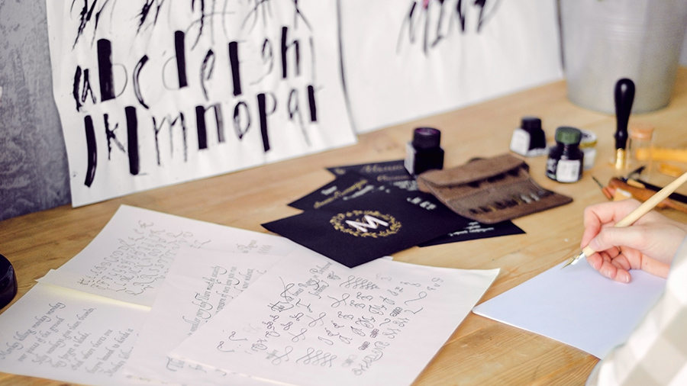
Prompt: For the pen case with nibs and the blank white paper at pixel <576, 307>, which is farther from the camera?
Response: the pen case with nibs

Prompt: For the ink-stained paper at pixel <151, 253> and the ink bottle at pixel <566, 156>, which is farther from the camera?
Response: the ink bottle

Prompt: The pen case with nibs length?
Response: It's 151 mm long.

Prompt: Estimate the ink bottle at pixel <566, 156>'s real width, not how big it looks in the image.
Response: My estimate is 36 mm.

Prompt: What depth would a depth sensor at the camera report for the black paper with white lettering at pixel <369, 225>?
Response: Roughly 854 mm.

